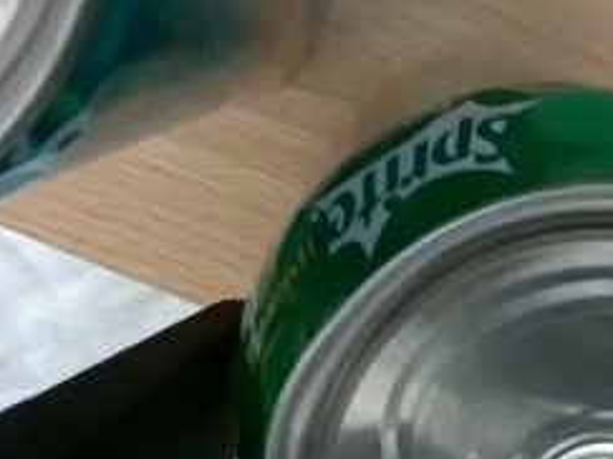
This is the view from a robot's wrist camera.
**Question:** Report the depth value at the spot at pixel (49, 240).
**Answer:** Looks like 19cm.

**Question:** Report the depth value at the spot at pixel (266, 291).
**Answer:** Looks like 9cm.

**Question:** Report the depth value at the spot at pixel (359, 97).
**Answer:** Looks like 18cm.

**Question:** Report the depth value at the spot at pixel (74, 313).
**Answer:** Looks like 25cm.

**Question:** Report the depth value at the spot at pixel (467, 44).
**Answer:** Looks like 17cm.

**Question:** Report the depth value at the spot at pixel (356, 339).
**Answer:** Looks like 7cm.

